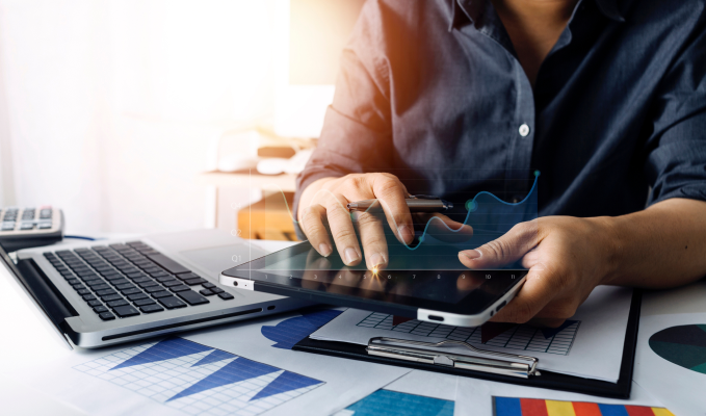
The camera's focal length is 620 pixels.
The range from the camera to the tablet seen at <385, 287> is 43 centimeters.
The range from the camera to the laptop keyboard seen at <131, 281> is 56 centimeters.
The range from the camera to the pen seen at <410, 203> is 47 centimeters.
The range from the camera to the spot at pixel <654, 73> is 77 centimeters.
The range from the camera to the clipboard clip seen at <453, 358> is 42 centimeters.
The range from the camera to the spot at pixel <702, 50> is 76 centimeters.
